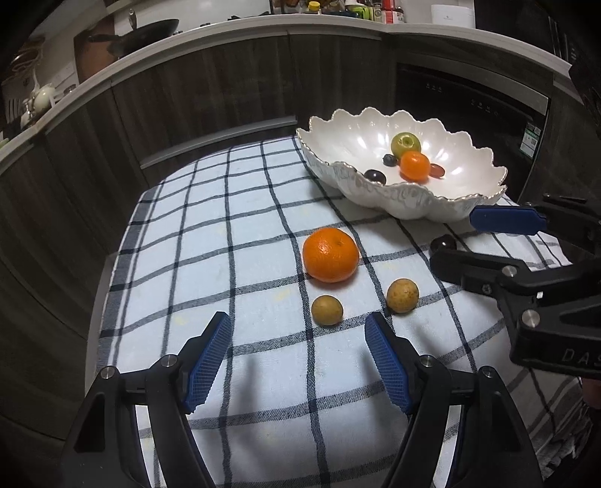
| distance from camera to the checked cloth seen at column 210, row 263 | 21 cm. |
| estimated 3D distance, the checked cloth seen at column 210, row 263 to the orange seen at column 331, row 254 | 12 cm. |
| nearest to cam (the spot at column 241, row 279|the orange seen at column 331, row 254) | The orange seen at column 331, row 254. |
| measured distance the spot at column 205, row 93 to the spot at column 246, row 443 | 82 cm. |
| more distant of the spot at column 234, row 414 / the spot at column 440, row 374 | The spot at column 234, row 414. |
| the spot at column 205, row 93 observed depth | 56 cm. |
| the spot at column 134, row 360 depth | 15 cm. |
